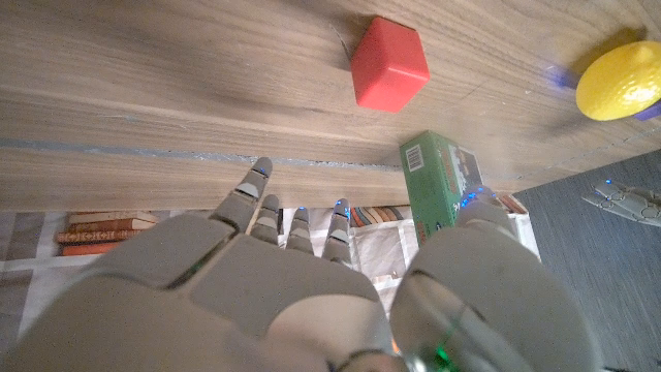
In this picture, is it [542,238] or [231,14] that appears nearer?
[231,14]

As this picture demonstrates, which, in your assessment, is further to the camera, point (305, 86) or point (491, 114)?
point (491, 114)

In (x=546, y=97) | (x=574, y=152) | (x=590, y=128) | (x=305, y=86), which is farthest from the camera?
(x=574, y=152)

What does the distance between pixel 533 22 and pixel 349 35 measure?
14.7 cm

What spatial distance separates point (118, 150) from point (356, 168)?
32.2 centimetres

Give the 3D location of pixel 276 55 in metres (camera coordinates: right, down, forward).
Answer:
(-0.045, -0.099, 0.178)

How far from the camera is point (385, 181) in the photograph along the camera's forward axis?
494 mm

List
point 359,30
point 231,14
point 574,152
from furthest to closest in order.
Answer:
point 574,152 > point 359,30 > point 231,14

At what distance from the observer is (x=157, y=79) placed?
0.601 ft

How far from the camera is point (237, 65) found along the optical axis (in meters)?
0.182

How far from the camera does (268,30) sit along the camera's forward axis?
0.524ft

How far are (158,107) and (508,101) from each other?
0.381 meters

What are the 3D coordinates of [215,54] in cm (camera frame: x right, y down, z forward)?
(-8.8, -9.5, 17.0)

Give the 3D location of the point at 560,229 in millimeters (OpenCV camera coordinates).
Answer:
(1461, 213, 1496)

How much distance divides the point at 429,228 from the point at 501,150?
24.6 cm

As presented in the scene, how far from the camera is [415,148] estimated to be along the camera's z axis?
12.98 inches

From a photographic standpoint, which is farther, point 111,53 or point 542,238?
point 542,238

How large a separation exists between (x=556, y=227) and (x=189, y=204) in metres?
2.042

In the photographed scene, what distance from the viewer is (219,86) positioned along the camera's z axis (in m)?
0.198

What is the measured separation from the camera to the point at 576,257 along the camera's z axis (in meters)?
1.426

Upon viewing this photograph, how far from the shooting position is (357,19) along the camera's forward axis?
0.527ft

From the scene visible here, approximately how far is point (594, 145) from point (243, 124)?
653 millimetres

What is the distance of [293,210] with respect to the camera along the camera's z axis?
597mm
